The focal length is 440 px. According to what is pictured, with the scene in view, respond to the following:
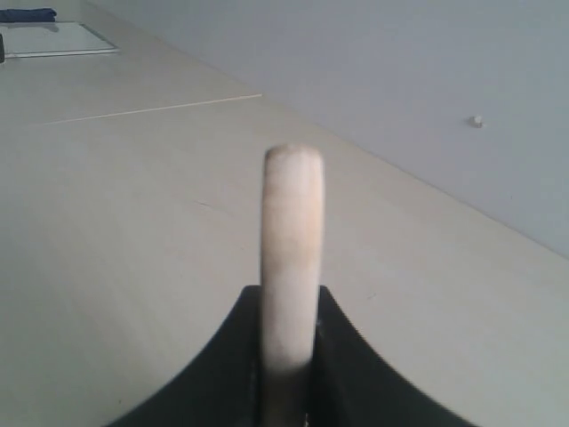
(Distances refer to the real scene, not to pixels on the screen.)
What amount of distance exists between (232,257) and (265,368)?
0.438m

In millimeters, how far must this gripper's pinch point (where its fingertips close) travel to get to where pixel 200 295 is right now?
358

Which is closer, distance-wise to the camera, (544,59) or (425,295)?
(425,295)

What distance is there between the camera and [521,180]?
1.974 ft

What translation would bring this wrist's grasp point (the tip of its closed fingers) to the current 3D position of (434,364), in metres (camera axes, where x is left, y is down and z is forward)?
(-0.142, 0.125, 0.294)

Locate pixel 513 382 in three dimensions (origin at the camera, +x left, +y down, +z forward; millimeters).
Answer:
(-211, 170, 406)

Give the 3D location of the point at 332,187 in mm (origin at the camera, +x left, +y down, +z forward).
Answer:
(-77, -16, 693)

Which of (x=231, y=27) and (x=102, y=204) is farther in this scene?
(x=231, y=27)

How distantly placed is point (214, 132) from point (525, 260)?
556mm

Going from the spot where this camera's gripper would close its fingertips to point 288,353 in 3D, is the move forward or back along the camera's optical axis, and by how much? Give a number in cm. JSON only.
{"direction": "back", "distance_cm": 3.6}

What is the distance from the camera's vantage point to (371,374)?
0.077m

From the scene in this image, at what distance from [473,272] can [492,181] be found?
16.2 cm

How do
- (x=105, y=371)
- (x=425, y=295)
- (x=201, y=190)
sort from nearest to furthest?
(x=105, y=371)
(x=425, y=295)
(x=201, y=190)

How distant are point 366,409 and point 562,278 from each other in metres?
0.592

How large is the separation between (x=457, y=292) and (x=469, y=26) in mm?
362

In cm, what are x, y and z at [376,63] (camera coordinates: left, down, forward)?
(-15.9, -22.7, 74.9)

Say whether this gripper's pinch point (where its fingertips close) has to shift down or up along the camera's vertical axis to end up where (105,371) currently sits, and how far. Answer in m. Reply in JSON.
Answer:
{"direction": "down", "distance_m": 0.115}

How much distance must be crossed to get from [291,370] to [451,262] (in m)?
0.517

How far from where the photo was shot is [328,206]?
641 millimetres

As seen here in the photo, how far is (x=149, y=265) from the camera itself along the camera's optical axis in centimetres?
49.3

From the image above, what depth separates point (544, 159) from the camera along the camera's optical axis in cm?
57.1

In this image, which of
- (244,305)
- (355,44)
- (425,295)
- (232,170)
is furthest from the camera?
(355,44)

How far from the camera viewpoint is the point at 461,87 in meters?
0.638

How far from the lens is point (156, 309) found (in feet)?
1.440

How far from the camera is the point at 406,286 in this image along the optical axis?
50.7 centimetres

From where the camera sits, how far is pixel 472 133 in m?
0.641
